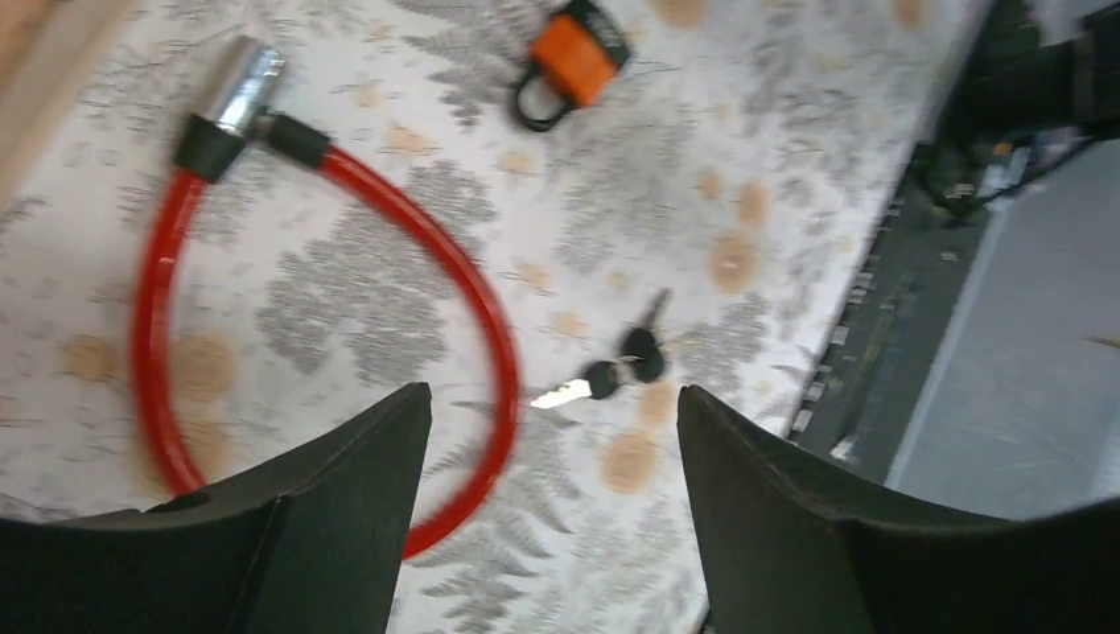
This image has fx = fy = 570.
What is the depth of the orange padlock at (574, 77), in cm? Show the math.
Real size ~ 4.3 cm
Edge pixels: (533, 44), (598, 97)
Apparent size = sqrt((598 - 533)**2 + (97 - 44)**2) = 84 px
Depth = focal length * real size / apparent size = 570 * 4.3 / 84 = 29.2 cm
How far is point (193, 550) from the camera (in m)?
0.054
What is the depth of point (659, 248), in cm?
35.4
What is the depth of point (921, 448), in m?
0.482
